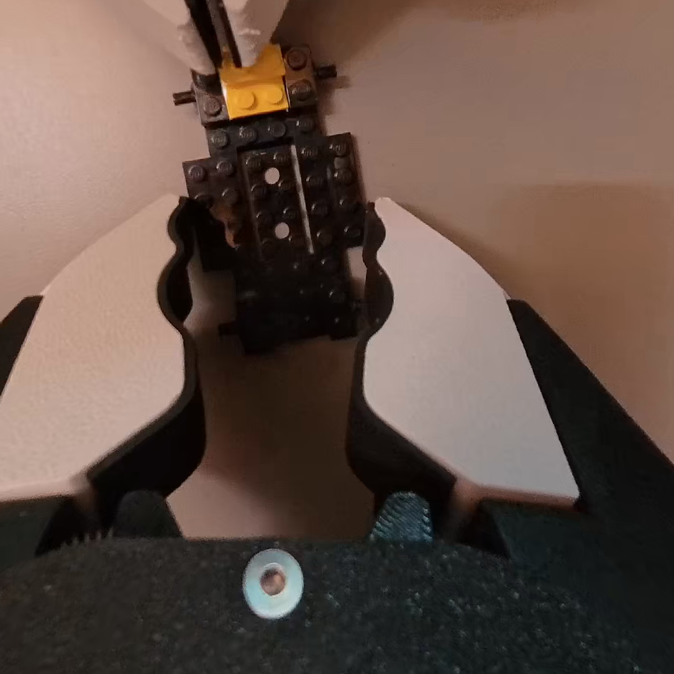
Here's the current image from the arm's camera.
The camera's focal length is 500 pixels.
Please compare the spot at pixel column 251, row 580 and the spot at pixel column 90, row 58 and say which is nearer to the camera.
the spot at pixel column 251, row 580
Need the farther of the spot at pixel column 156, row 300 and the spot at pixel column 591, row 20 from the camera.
the spot at pixel column 591, row 20
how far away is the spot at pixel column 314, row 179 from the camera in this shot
134mm
